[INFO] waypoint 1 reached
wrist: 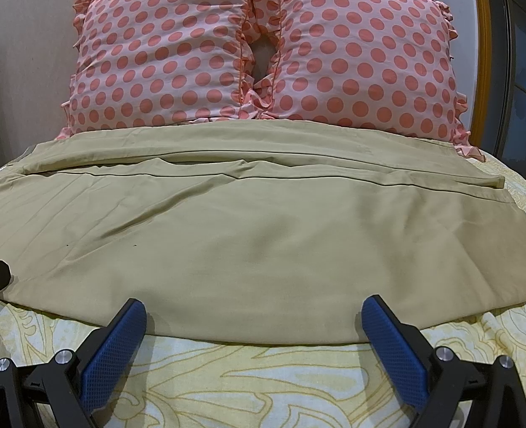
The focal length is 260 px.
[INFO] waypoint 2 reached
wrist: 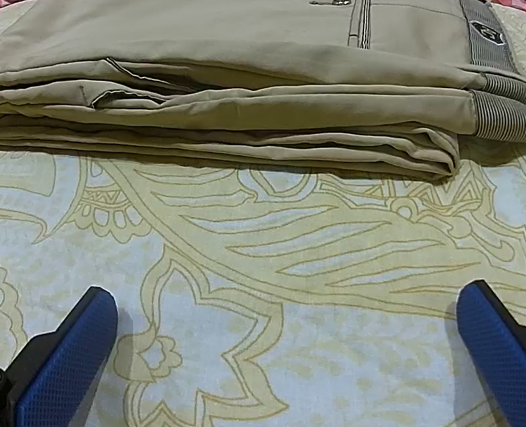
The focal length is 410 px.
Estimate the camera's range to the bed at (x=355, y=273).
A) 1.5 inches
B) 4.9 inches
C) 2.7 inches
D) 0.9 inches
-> B
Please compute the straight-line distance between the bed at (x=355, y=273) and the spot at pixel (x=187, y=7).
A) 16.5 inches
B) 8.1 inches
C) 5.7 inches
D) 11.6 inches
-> B
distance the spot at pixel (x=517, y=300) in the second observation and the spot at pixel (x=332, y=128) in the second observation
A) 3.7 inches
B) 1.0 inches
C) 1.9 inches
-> A
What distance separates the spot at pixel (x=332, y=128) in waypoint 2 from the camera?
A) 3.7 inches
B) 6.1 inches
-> B
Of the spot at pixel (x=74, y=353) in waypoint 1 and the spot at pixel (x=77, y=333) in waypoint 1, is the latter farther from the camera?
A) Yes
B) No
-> A
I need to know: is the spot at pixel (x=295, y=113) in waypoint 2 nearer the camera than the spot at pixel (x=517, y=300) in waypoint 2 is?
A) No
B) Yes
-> A
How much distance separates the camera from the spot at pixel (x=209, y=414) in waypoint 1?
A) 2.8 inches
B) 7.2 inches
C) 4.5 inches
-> A
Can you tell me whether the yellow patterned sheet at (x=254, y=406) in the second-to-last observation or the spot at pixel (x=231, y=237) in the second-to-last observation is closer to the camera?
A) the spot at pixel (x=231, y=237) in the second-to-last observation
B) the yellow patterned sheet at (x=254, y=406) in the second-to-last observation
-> B
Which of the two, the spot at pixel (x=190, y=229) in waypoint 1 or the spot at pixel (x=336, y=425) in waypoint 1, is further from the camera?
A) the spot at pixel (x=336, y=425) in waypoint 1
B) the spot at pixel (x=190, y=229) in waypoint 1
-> B
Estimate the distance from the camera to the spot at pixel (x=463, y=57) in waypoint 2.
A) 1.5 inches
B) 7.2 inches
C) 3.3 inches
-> B
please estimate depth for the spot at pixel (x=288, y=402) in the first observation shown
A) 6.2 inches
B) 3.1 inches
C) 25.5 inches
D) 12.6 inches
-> B
